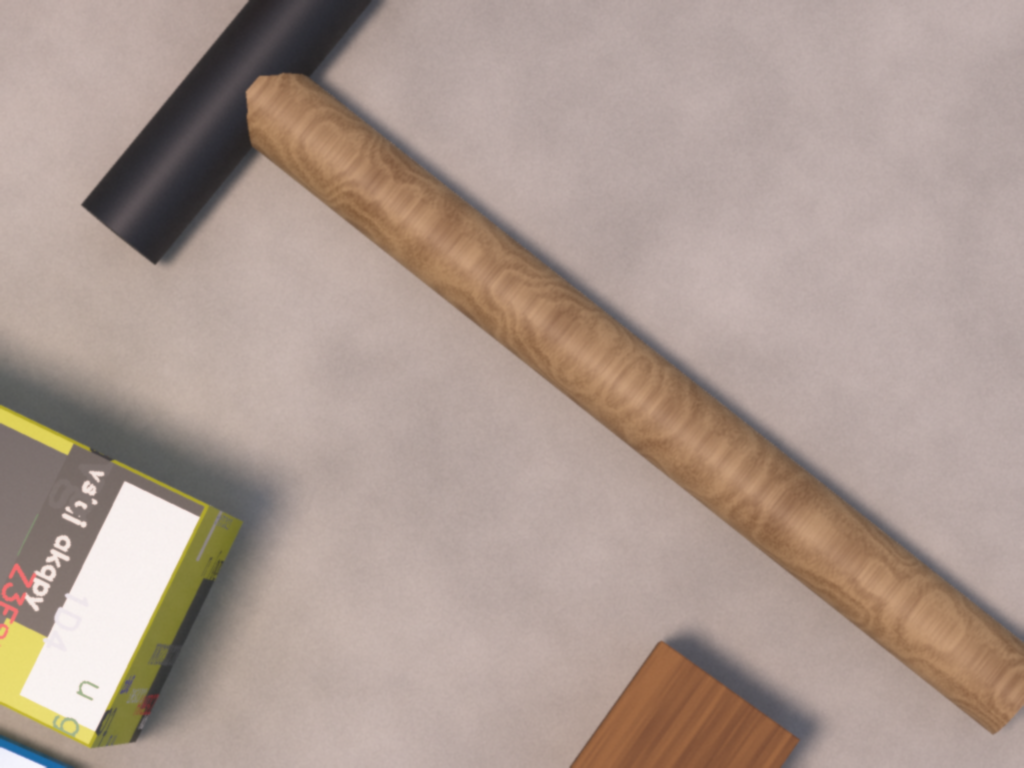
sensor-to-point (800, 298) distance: 31.3 inches
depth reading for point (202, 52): 31.8 inches
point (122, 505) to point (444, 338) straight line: 4.7 inches
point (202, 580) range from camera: 30.2 inches
